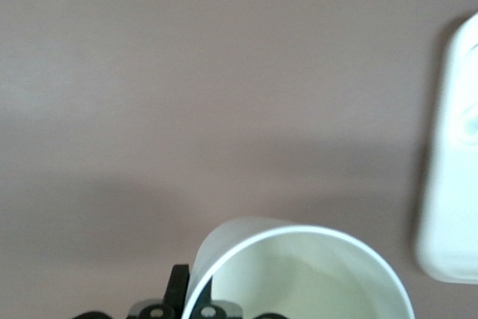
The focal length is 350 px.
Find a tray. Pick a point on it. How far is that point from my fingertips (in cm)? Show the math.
Where the fingertips would meet: pixel (191, 298), depth ≈ 16.4 cm
Tray: pixel (463, 189), depth ≈ 29.6 cm
Ahead = object depth − fingertip depth = 29.6 − 16.4 = 13.2 cm
Right of the fingertips ≈ 22.2 cm
Down from the fingertips ≈ -4.1 cm
Total distance = √(ahead² + right² + down²) = √(13.2² + 22.2² + (-4.1)²) = 26.2 cm
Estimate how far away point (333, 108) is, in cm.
28.9
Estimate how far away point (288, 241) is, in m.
0.20
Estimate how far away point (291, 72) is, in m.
0.28
